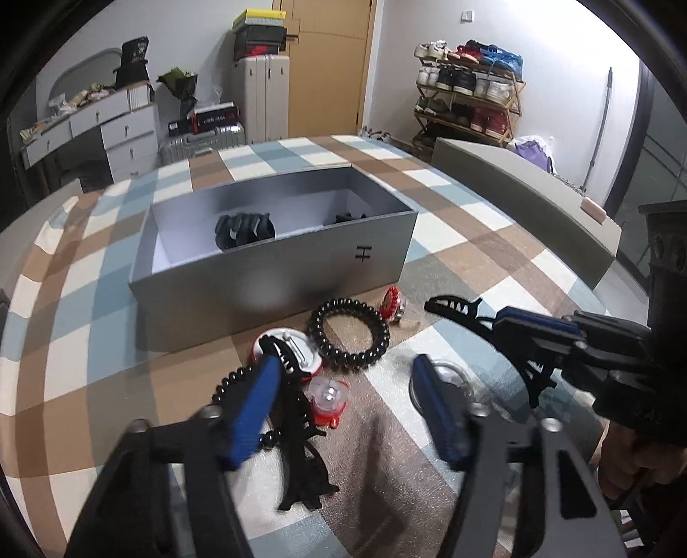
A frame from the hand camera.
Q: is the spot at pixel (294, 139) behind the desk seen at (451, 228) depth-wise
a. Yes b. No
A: a.
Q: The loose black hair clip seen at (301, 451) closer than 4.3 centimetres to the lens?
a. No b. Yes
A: a.
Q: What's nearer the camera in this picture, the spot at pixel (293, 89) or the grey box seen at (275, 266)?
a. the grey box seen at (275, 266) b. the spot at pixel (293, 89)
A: a.
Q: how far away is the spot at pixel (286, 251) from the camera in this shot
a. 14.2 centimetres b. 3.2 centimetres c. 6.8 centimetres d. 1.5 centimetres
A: a.
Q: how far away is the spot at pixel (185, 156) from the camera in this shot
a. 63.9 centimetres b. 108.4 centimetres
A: b.
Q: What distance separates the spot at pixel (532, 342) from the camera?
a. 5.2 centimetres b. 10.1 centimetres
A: b.
